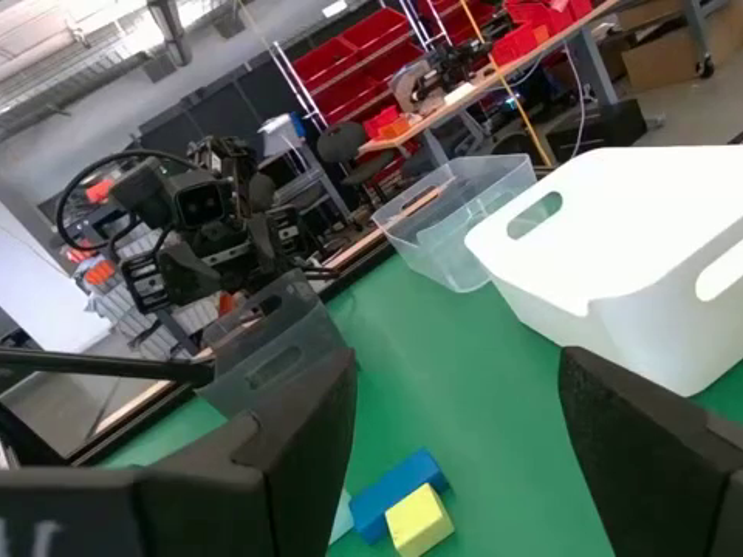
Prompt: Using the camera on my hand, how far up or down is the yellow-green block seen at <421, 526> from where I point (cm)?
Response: 16.6 centimetres down

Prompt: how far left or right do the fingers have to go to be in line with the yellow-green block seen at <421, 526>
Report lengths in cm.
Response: 0.3 centimetres to the left

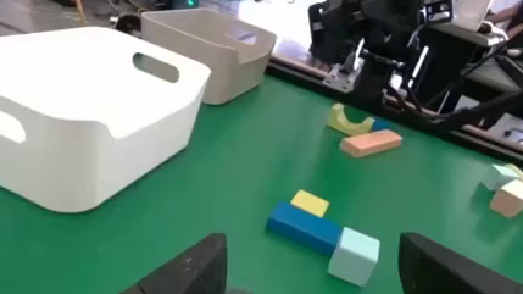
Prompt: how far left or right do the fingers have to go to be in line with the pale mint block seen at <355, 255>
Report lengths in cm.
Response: 4.9 centimetres to the right

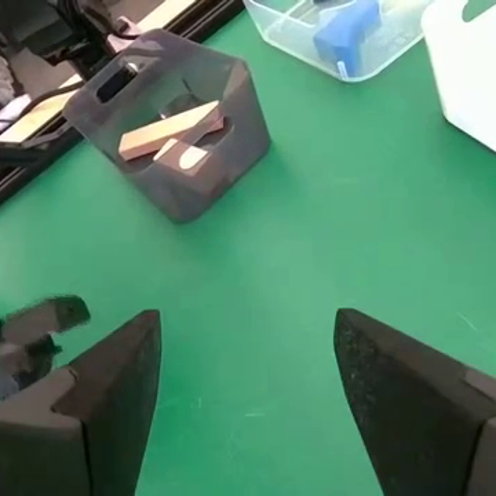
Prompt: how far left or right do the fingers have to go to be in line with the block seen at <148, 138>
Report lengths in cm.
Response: 7.0 centimetres to the left

